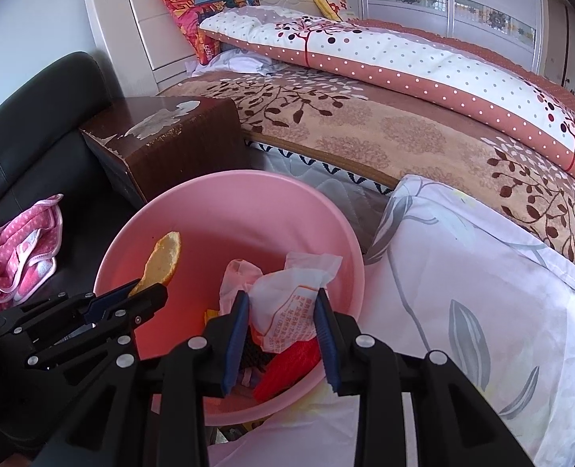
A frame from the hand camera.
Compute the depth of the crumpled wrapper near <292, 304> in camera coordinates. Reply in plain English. The crumpled wrapper near <292, 304> sits 4.7 inches from the camera.
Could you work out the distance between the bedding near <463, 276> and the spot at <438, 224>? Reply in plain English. The distance separating the bedding near <463, 276> and the spot at <438, 224> is roughly 2.3 inches.
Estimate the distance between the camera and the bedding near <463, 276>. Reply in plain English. Seen from the camera, the bedding near <463, 276> lies at a depth of 6.9 inches.
